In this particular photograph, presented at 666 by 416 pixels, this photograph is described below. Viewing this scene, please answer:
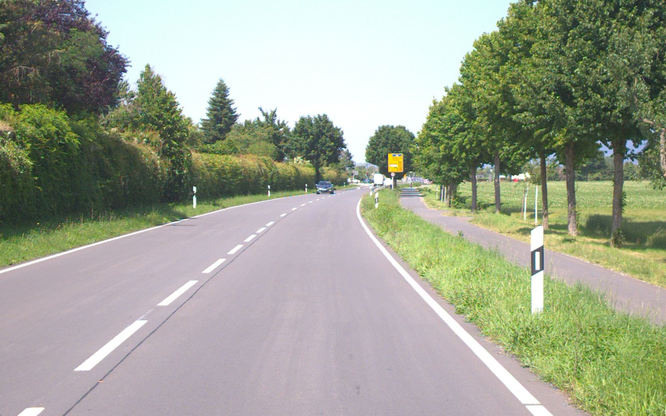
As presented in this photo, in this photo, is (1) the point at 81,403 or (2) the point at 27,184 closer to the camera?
(1) the point at 81,403

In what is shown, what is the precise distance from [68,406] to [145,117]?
5937cm

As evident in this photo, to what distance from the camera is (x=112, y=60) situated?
47547 mm

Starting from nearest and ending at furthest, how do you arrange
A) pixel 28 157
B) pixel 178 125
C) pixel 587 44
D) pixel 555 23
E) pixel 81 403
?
pixel 81 403 → pixel 28 157 → pixel 587 44 → pixel 555 23 → pixel 178 125

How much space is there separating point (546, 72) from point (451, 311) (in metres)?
31.7

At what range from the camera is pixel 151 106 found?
224 ft

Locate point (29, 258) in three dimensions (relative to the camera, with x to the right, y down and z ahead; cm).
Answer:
(-546, 90, 2528)

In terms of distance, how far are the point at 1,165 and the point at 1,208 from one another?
1787 millimetres

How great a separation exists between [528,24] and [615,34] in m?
9.95

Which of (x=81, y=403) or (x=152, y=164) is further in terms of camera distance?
(x=152, y=164)

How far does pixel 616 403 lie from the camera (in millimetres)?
8855

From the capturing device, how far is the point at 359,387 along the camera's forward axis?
10452 mm

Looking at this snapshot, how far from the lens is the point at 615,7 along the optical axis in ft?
149

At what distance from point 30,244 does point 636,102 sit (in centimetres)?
1861

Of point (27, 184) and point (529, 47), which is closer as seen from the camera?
point (27, 184)

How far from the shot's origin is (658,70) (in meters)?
40.5

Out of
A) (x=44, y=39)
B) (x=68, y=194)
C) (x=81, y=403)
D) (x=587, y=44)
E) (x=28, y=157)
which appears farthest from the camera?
(x=587, y=44)

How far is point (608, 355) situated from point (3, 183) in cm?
2266

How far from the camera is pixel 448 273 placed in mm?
21199

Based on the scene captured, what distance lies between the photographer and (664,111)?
39.6 meters

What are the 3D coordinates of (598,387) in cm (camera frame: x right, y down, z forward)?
(182, 122, 971)

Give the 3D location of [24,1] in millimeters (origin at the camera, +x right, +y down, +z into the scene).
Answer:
(-8766, -5823, 39887)

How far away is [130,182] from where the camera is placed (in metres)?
50.1
